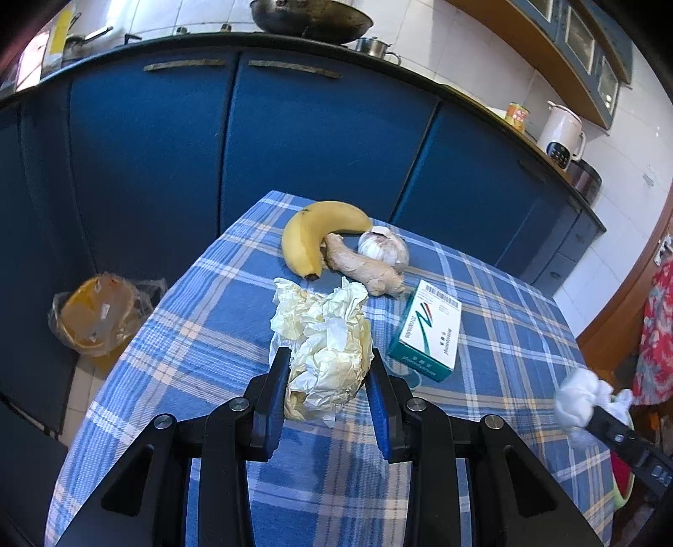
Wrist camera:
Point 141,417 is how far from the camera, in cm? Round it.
10 cm.

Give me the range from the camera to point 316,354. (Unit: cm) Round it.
9 cm.

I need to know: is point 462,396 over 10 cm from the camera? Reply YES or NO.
YES.

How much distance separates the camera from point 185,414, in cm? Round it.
12 cm.

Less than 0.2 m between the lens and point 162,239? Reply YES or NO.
NO.

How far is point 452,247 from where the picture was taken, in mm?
675 mm.

